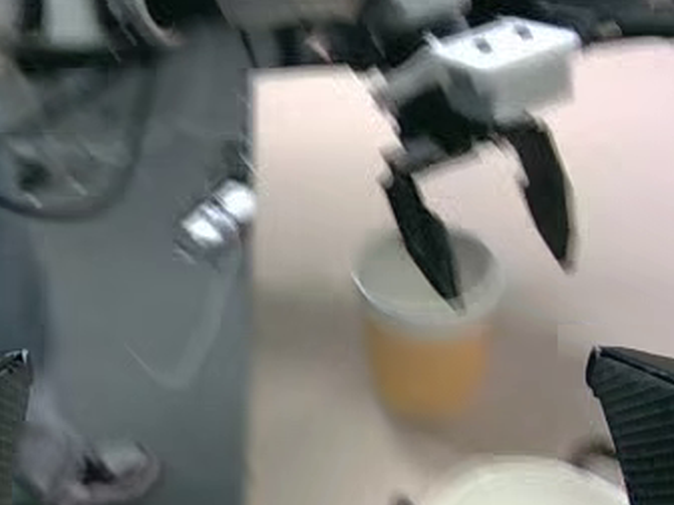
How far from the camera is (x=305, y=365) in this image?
0.46 metres

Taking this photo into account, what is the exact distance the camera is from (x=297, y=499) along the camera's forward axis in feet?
1.26

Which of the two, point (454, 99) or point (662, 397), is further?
point (454, 99)

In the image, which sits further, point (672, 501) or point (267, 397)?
point (267, 397)

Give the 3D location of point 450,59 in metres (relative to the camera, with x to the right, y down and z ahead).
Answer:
(0.050, -0.088, 0.376)

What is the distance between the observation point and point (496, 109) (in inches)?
14.51

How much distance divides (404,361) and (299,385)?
0.233 feet

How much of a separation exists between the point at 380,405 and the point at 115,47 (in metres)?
0.25

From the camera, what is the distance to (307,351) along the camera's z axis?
465mm

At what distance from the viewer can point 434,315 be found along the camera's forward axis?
0.38 meters

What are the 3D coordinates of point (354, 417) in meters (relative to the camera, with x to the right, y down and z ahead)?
(0.008, 0.089, 0.426)

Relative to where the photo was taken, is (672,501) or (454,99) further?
(454,99)

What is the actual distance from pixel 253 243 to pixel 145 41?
0.16 meters

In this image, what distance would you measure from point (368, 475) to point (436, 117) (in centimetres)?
18.0

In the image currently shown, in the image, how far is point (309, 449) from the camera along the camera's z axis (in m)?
0.41

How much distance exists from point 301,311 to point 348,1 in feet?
0.60

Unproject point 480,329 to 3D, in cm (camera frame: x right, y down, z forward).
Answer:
(6.7, 3.7, 39.2)

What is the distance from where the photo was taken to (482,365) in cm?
42.0

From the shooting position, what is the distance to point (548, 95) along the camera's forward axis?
379 millimetres

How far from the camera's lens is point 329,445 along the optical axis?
41.1cm

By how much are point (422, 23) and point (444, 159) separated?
6.9 cm
